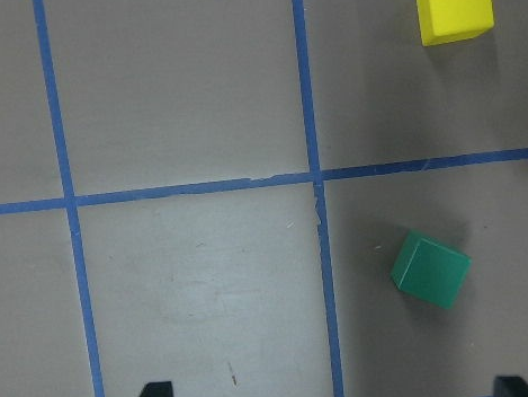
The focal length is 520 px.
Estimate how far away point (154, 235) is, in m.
0.508
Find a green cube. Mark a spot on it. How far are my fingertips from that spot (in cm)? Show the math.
Where the fingertips would meet: at (329, 390), depth ≈ 16.0 cm
Green cube: at (429, 271), depth ≈ 45.1 cm
Ahead = object depth - fingertip depth = 45.1 - 16.0 = 29.1 cm
Right of the fingertips ≈ 10.9 cm
Down from the fingertips ≈ 0.1 cm
Distance = sqrt(ahead^2 + right^2 + down^2) = sqrt(29.1^2 + 10.9^2 + 0.1^2) = 31.1 cm
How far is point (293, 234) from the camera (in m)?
0.503
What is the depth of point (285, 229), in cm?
50.3
